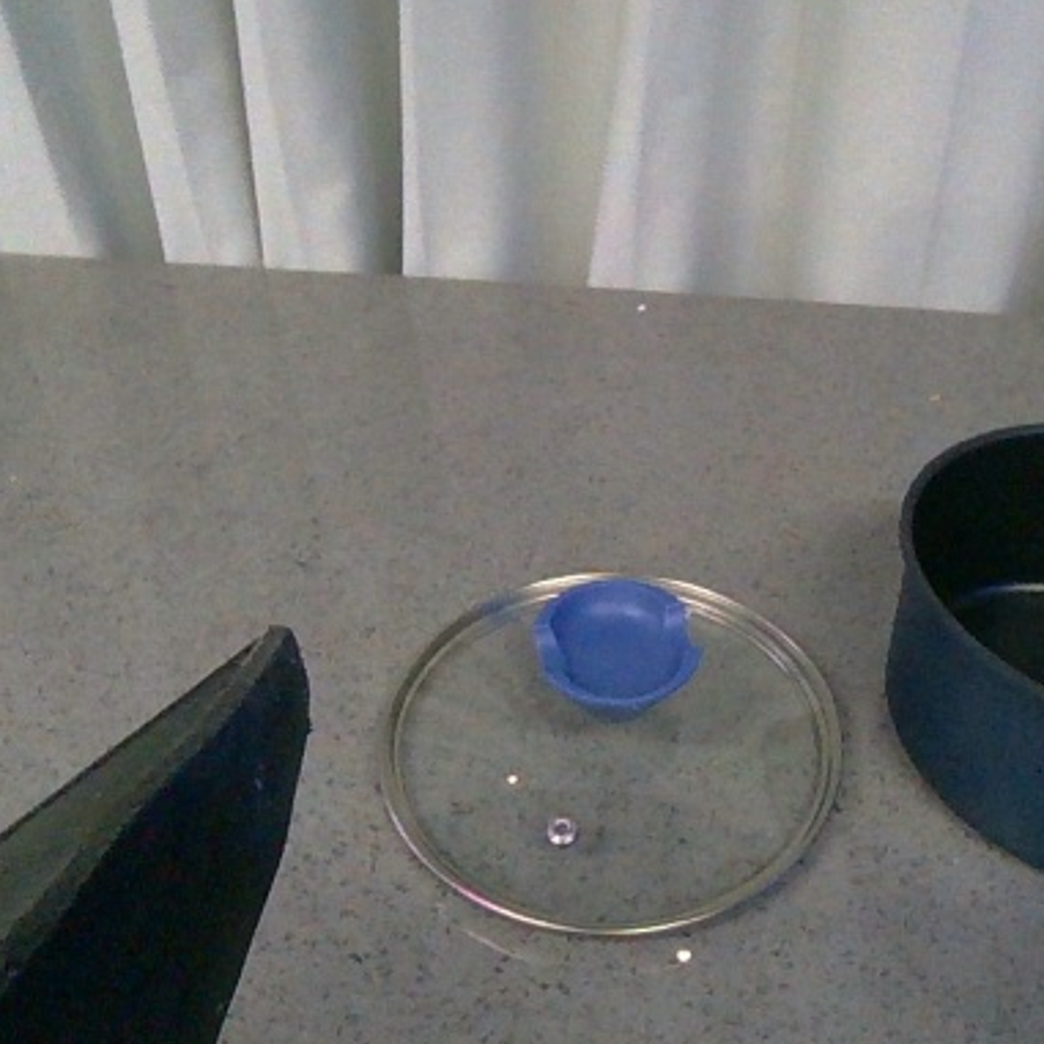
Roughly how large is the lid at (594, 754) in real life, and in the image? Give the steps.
Actual span ≈ 16.6 cm
Edge pixels: (385, 745), (839, 766)
Span in pixels = √((839 − 385)² + (766 − 745)²) = 454 px
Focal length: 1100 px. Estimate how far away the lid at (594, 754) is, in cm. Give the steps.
Distance from the camera = focal length × actual span ÷ span in pixels = 1100 × 16.6 ÷ 454 = 40.2 cm
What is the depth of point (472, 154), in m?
0.70
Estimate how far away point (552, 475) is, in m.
0.56
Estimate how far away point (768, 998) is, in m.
0.32
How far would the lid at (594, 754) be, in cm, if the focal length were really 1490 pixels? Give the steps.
Distance from the camera = focal length × actual span ÷ span in pixels = 1490 × 16.6 ÷ 454 = 54.5 cm
